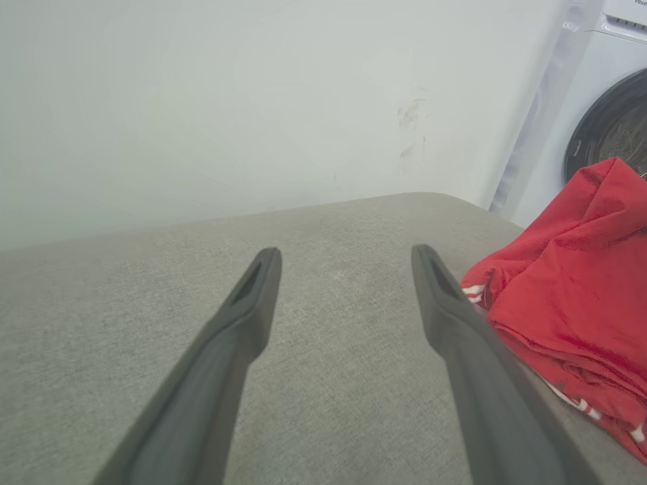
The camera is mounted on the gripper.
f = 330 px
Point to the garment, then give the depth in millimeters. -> 605,304, 248mm
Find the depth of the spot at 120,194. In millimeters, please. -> 516mm
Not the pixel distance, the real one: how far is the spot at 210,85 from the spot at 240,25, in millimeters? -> 99mm
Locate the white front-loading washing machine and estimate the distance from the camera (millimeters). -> 645,121, 816mm
